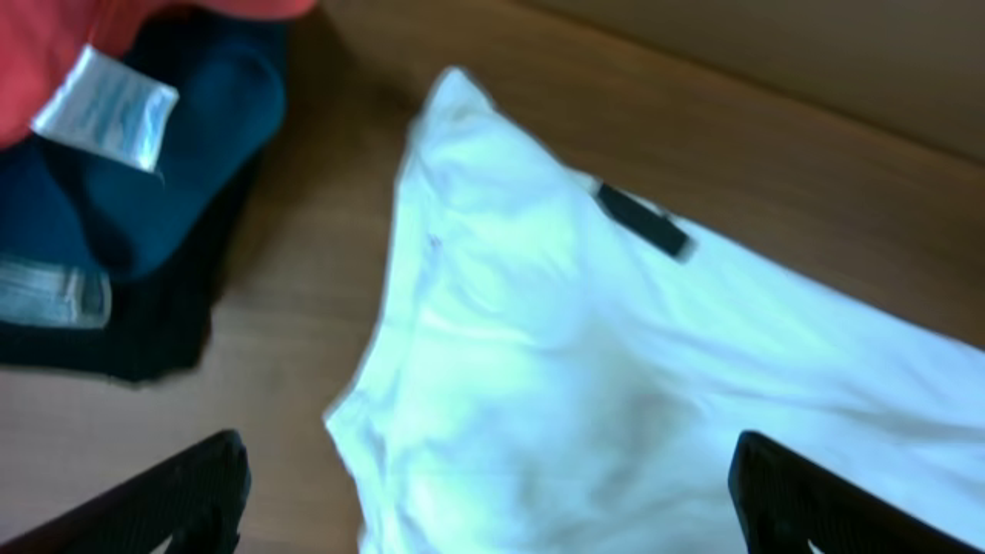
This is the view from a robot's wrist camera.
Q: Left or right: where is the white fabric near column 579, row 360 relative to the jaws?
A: right
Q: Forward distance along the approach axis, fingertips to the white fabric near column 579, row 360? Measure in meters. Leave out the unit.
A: 0.212
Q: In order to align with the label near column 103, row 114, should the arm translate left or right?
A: left
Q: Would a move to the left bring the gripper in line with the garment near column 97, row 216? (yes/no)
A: Yes.
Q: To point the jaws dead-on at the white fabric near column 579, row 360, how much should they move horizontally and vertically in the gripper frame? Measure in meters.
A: right by 0.059; down by 0.129
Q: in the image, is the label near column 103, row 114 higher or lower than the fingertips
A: Higher.
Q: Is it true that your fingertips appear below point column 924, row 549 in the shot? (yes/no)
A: No.
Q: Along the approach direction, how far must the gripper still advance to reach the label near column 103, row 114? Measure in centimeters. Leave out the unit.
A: 11.7
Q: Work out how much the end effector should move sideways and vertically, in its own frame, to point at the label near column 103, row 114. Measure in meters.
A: left by 0.141; up by 0.046
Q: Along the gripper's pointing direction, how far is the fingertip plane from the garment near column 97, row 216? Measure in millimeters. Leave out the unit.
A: 120
